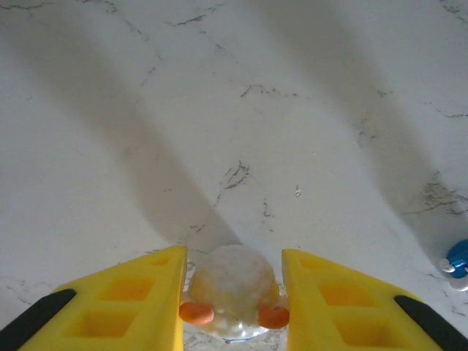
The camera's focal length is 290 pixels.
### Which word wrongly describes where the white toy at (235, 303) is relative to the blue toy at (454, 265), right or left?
right

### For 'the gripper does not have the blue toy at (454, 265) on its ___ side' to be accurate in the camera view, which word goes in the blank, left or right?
left

